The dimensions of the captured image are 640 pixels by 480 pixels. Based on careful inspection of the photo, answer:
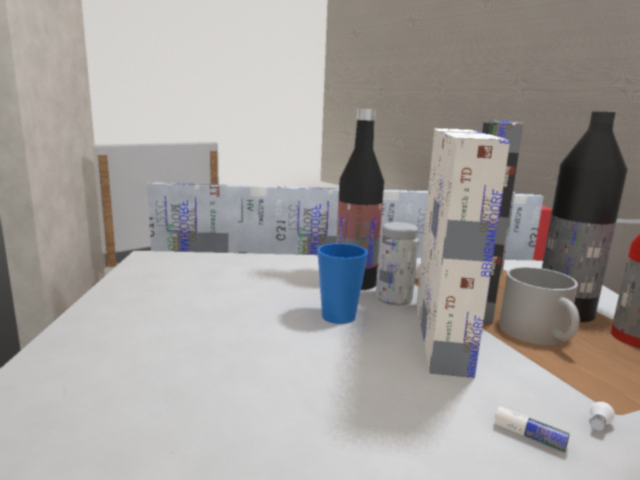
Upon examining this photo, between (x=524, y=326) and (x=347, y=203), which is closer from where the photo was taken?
(x=524, y=326)

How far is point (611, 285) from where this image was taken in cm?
244.8

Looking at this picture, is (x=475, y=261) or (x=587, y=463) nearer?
(x=587, y=463)

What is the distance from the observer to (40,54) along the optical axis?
123.2 cm

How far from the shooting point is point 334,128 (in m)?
6.00

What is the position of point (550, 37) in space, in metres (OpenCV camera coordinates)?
(1.918, -1.685, 3.931)

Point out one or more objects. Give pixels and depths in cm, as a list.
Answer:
- bottle [586, 212]: 68.0 cm
- battery [532, 429]: 45.3 cm

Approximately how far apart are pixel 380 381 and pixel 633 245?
1.322 ft

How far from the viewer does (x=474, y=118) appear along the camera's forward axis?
4551mm

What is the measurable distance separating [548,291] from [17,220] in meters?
1.25

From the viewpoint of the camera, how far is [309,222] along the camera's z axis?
112.6 centimetres

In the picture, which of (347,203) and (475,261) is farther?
(347,203)

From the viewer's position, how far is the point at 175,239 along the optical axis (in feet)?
3.69

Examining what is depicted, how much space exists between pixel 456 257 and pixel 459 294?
4.4 cm

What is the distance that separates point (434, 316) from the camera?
1.838 feet

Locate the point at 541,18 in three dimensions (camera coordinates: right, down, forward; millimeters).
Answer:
(1857, -1857, 3960)

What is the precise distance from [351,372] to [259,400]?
0.390 ft

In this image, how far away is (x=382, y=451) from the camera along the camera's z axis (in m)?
0.44
